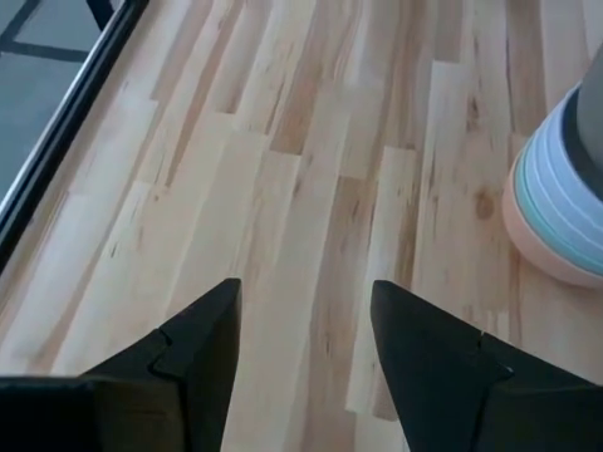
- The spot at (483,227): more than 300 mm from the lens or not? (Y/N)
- Y
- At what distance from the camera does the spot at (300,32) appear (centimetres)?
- 55.0 cm
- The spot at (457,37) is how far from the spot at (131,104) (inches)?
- 16.9 in
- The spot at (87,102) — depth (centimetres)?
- 49.2 cm
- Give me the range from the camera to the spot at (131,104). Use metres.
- 0.495 m
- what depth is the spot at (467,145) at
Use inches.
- 18.3 in
